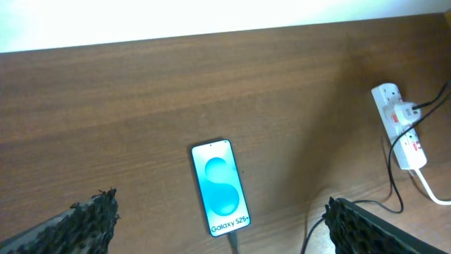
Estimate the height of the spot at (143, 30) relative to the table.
1.0 in.
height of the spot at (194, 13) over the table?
2.5 in.
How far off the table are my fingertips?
12.6 in.
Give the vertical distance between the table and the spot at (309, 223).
0.0 in.
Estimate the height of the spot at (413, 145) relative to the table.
1.0 in.
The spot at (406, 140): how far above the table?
1.0 in.
